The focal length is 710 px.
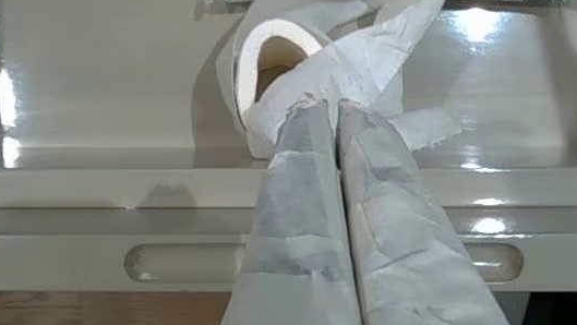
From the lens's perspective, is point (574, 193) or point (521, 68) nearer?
point (574, 193)

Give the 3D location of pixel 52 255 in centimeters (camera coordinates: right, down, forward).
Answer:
(-7.4, 2.9, 22.0)

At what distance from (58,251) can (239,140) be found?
21.2 cm

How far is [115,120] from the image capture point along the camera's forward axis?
42.1 centimetres

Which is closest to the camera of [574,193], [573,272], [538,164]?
[573,272]

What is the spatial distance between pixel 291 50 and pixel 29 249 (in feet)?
0.50

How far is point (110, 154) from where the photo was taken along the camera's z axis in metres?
0.42

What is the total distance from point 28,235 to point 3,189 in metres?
0.06

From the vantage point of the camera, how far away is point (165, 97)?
42.1 centimetres

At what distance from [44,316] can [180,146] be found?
0.51m

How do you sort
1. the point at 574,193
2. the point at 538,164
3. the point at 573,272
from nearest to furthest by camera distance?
the point at 573,272
the point at 574,193
the point at 538,164

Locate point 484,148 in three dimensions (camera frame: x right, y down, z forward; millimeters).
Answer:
(116, -8, 427)

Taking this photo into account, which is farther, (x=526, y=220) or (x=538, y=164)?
(x=538, y=164)

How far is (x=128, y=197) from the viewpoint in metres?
0.27

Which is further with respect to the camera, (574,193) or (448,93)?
(448,93)

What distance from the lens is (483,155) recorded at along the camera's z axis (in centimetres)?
41.8

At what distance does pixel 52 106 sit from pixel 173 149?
7.7 cm

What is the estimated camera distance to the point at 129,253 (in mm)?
219

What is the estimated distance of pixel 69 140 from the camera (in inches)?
16.60

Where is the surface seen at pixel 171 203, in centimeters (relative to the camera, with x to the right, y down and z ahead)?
(-4.5, 1.6, 27.1)

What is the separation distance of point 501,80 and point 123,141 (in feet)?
0.75

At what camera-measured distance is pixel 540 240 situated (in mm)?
217

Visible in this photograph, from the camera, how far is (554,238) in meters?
0.22
